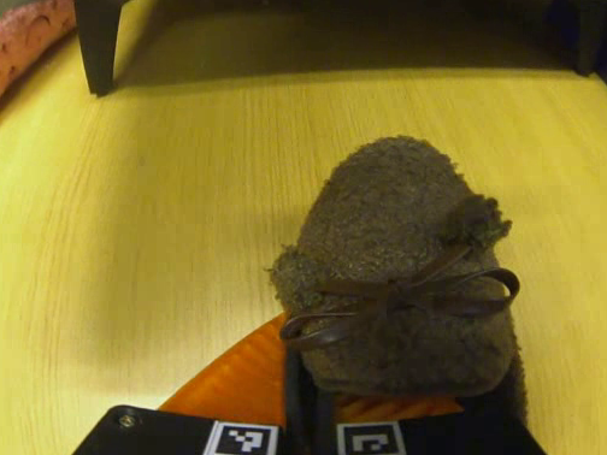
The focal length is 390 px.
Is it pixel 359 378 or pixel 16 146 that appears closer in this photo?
pixel 359 378

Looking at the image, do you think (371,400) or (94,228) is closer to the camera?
(371,400)

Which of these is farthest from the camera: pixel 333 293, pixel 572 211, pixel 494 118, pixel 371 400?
pixel 494 118

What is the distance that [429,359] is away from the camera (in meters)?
0.10

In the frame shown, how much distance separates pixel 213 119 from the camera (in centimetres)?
25.0

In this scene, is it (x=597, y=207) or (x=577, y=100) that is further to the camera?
(x=577, y=100)

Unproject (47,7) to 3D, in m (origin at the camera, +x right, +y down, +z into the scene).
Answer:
(-0.248, -0.219, 0.245)

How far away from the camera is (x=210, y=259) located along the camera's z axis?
204 mm

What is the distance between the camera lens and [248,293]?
19.6cm

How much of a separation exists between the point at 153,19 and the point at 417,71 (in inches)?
10.59

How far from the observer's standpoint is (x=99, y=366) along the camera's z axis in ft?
0.57

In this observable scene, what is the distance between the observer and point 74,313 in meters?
0.18

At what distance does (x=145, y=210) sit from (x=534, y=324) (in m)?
0.24

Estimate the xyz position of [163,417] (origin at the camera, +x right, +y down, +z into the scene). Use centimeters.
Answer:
(-3.3, 5.4, 7.9)

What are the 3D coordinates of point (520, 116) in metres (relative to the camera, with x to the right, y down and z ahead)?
(0.174, -0.094, 0.258)

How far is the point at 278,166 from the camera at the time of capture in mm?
233

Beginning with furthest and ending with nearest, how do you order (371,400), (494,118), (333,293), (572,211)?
(494,118)
(572,211)
(333,293)
(371,400)

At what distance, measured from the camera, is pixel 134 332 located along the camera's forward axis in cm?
18.3

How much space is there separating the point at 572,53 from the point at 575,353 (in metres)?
0.35

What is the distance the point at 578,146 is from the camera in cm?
24.5

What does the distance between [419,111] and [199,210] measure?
172 mm

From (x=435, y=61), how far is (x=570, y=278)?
22.6 centimetres

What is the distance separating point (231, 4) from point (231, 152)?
225 mm
